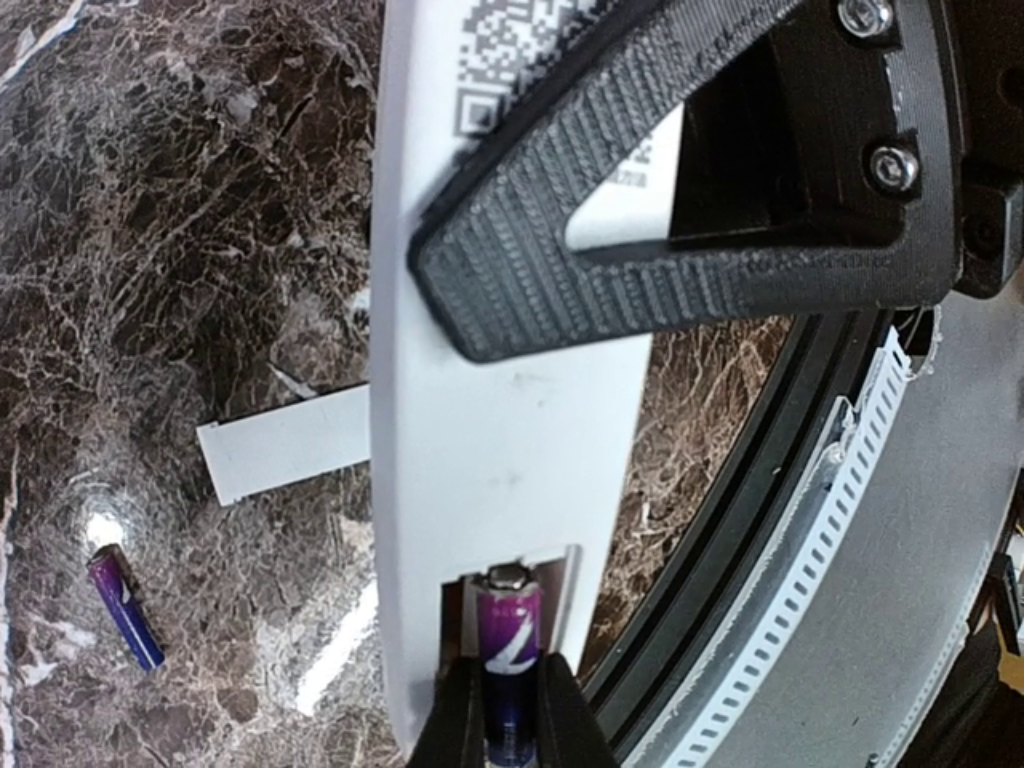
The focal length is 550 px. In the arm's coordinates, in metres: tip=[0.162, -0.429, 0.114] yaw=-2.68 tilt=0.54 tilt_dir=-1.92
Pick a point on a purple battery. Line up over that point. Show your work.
Purple battery: at (509, 591)
Going straight down, the gripper lands at: (511, 677)
Gap right in the image ≈ -0.006 m
Gap up in the image ≈ 0.024 m
Image right, in the arm's axes = (cos(yaw), sin(yaw)) = (cos(-2.68), sin(-2.68)) = (-0.895, -0.445)
Image up, in the arm's axes = (-sin(yaw), cos(yaw)) = (0.445, -0.895)
Move = gap right × image right + gap up × image up = -0.006 × (-0.895, -0.445) + 0.024 × (0.445, -0.895) = (0.016, -0.019) m
New position = tip + move = (0.162, -0.429) + (0.016, -0.019) = (0.178, -0.448) m
Distance to move = √(0.016² + (-0.019)²) = 0.025 m
Already lined up (within 0.02 m)? 0.025 ≥ 0.02, so no
